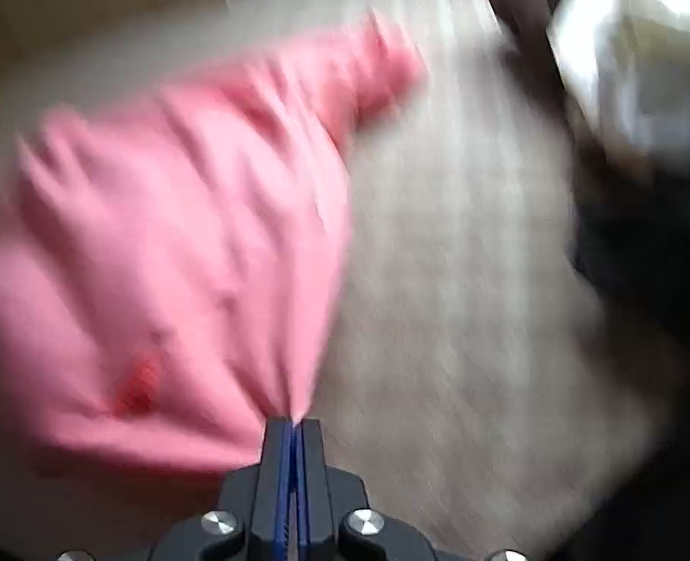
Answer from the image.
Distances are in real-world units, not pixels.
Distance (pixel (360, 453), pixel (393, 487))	0.026 m.
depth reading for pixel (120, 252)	0.189 m.
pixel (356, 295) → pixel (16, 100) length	0.633 m.
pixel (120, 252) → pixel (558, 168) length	0.285 m.
